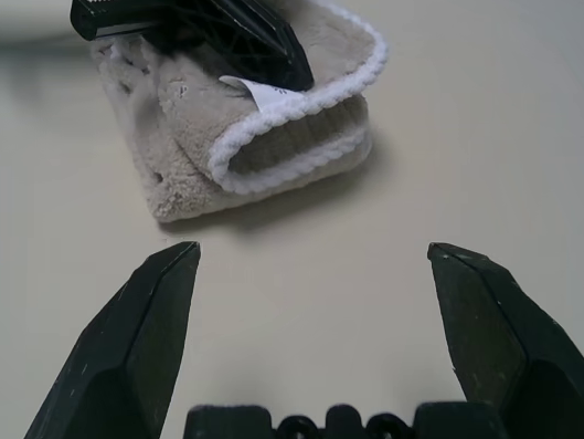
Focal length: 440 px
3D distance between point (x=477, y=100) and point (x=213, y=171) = 24.8 centimetres
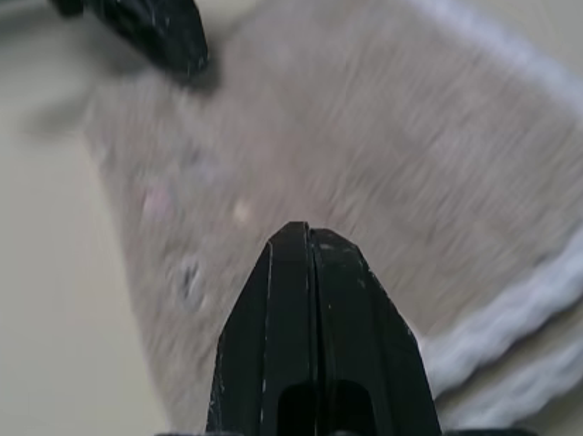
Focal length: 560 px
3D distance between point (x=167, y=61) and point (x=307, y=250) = 11.6 centimetres
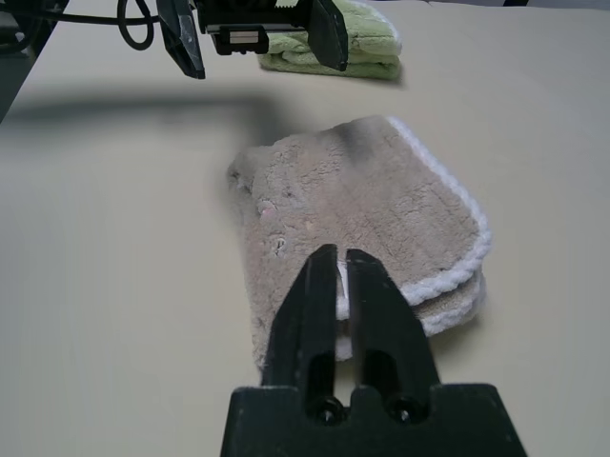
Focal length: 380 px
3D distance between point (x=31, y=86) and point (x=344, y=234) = 31.5 centimetres
